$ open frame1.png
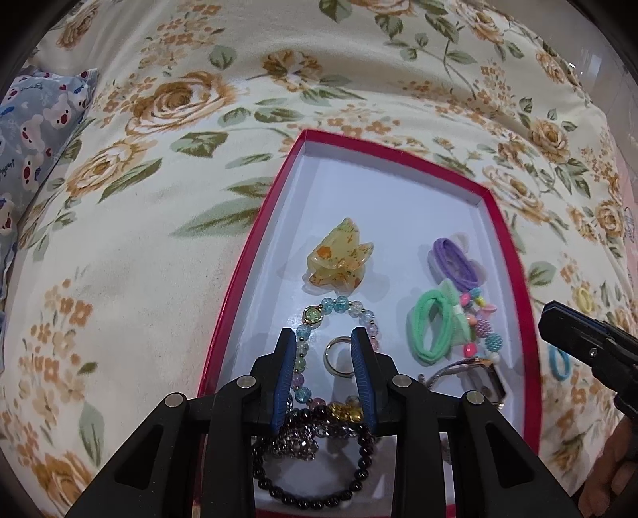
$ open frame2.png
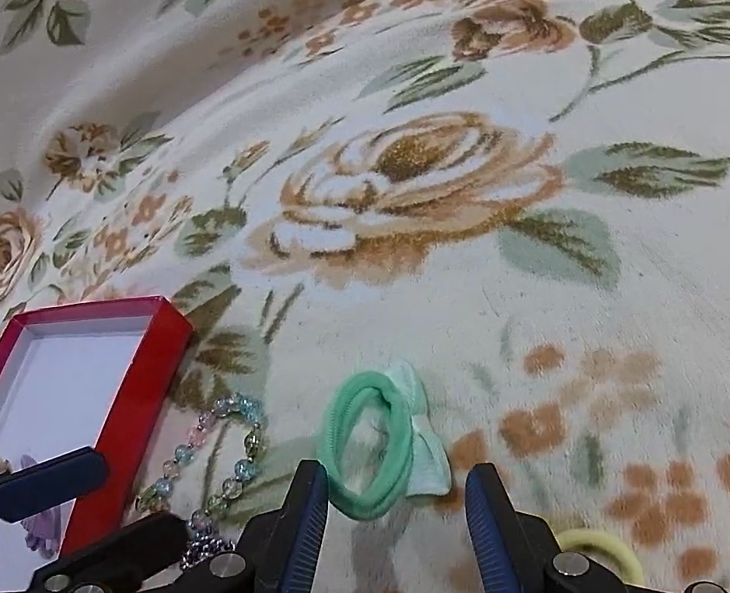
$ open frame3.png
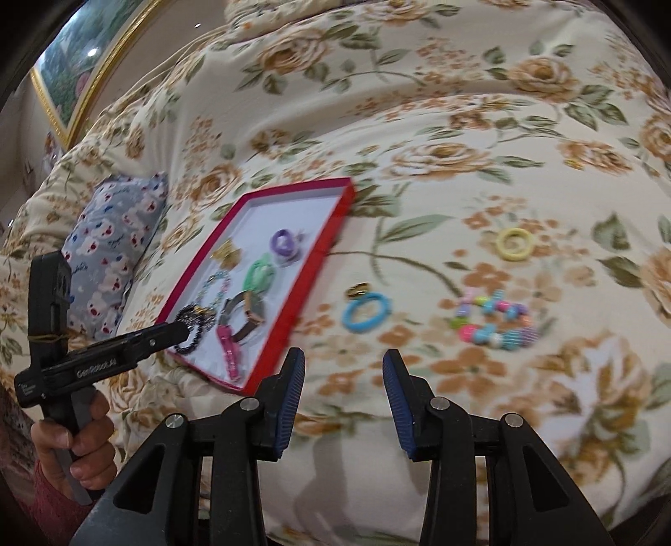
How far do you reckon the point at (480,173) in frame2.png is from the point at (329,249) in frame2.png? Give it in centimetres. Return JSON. {"value_cm": 7.7}
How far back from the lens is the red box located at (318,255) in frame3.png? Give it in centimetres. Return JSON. {"value_cm": 26.8}
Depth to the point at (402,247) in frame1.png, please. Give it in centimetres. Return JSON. {"value_cm": 18.5}
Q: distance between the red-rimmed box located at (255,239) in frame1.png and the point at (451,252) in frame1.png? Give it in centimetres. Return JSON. {"value_cm": 14.5}
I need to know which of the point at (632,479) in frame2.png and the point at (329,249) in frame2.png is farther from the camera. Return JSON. {"value": "point at (329,249) in frame2.png"}
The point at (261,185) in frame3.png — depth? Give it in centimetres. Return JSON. {"value_cm": 51.7}
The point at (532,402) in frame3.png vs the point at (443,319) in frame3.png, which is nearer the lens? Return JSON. {"value": "point at (532,402) in frame3.png"}
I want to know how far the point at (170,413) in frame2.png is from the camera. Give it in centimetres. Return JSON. {"value_cm": 21.8}
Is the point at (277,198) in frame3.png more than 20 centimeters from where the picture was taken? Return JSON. {"value": true}
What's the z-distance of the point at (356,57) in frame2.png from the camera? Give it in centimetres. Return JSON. {"value_cm": 33.2}
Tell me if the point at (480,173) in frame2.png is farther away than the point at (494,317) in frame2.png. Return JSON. {"value": true}
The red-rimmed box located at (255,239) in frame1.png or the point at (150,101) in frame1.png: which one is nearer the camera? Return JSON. {"value": "red-rimmed box located at (255,239) in frame1.png"}
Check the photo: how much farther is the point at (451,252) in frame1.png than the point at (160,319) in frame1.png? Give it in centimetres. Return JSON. {"value_cm": 4.2}
